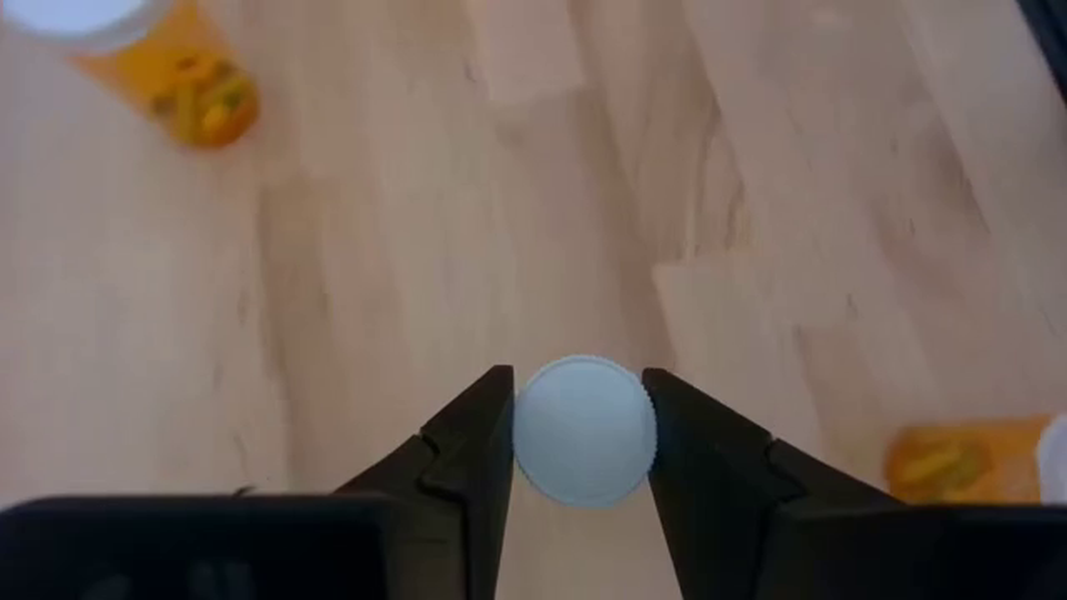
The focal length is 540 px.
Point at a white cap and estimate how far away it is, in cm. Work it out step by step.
Pixel: (584, 405)
Endpoints: (585, 357), (585, 505)
Apparent span = 505 - 357 = 148 px
Real span ~ 2.5 cm
Distance = focal length * real span / apparent span = 540 * 2.5 / 148 = 9.1 cm
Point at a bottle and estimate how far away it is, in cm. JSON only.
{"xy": [145, 44], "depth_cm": 15.4}
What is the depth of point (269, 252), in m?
0.20
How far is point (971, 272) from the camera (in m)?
0.21
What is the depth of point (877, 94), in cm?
22.8
